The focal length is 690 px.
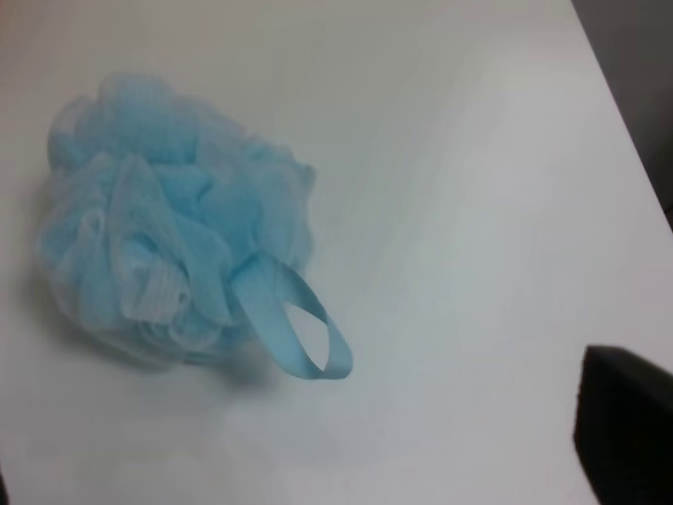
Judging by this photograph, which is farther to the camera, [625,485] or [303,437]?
[303,437]

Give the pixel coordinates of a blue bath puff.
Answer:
(167, 233)

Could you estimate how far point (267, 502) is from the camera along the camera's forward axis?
0.255 m

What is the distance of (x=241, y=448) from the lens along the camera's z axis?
263mm

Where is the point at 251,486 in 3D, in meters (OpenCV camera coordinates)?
(-0.031, 0.085, 0.257)

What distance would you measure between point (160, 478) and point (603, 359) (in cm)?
19.1

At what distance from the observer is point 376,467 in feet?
0.875

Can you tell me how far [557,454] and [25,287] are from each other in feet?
0.735

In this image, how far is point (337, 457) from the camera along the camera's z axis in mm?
267

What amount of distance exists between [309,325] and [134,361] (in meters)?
0.072

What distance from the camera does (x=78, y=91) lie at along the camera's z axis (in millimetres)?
339

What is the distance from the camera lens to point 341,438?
0.271 meters

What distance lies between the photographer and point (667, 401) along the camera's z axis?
0.308 ft

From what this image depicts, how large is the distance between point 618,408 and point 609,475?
1.0cm

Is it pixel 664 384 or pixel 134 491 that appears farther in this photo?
pixel 134 491

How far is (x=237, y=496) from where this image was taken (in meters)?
0.254

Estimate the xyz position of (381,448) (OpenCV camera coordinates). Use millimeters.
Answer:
(17, 76, 270)
